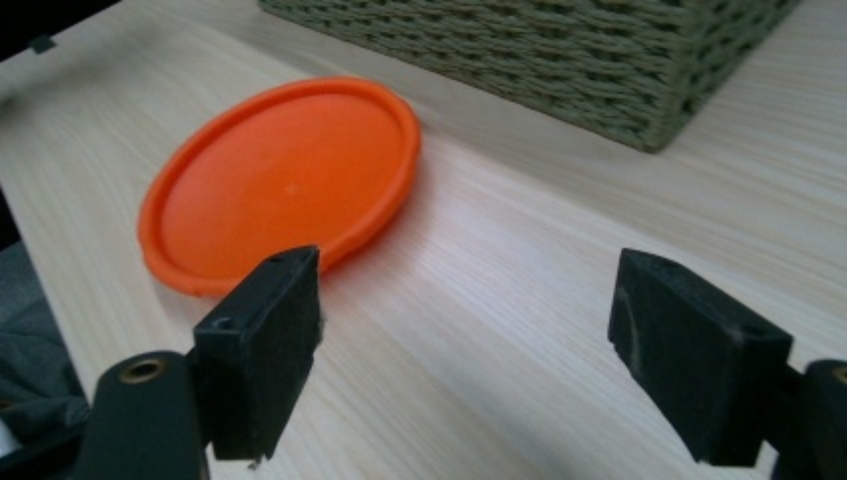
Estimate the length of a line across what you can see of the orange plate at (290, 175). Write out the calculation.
Real size ≈ 14.5 cm
Opposite edges: (140, 217), (418, 150)
Size in pixels = √((418 − 140)² + (217 − 150)²) = 286 px
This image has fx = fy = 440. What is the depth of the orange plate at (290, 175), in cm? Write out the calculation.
Distance from the camera = focal length × real size ÷ size in pixels = 440 × 14.5 ÷ 286 = 22.3 cm
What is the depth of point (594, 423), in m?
0.140
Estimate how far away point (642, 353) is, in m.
0.087
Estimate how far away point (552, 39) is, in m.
0.199
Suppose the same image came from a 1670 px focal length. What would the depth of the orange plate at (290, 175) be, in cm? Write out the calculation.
Distance from the camera = focal length × real size ÷ size in pixels = 1670 × 14.5 ÷ 286 = 84.7 cm
